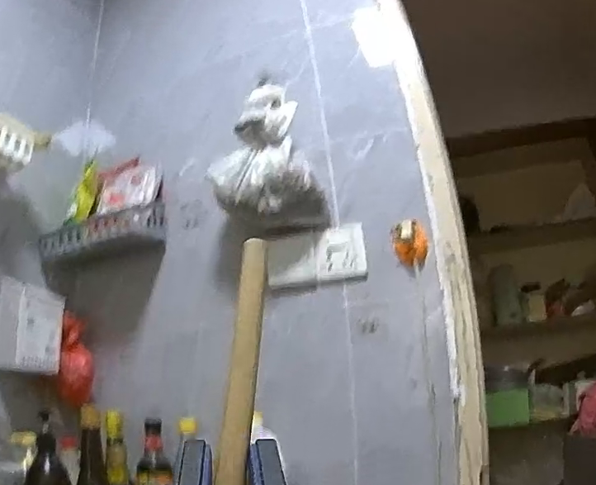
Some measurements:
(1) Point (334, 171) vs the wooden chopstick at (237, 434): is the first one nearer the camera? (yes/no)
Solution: No.
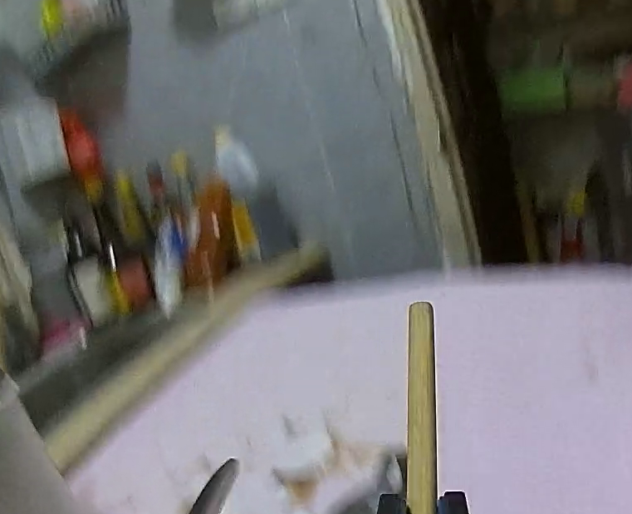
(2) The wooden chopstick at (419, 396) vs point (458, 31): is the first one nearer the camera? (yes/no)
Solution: Yes.
